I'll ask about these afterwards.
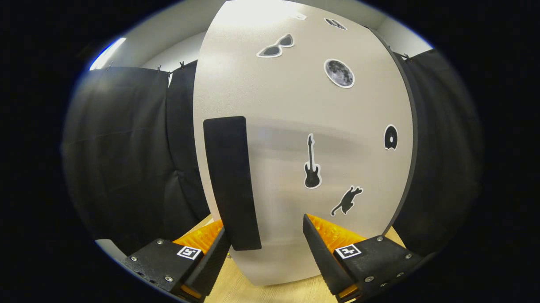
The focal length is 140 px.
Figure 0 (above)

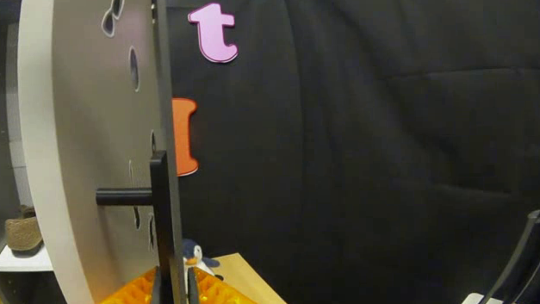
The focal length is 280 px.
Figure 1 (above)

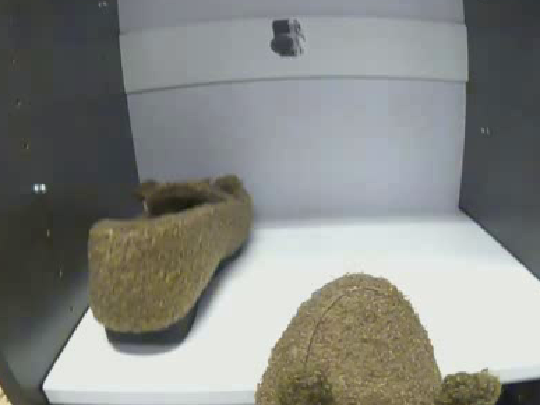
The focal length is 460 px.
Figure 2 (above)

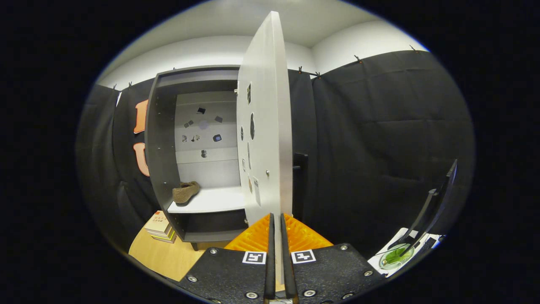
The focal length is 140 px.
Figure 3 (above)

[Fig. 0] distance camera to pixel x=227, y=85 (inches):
6.1
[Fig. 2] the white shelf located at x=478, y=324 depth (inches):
10.5
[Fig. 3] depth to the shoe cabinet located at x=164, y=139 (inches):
18.9
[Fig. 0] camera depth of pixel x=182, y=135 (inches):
35.6
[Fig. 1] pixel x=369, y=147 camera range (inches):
36.9
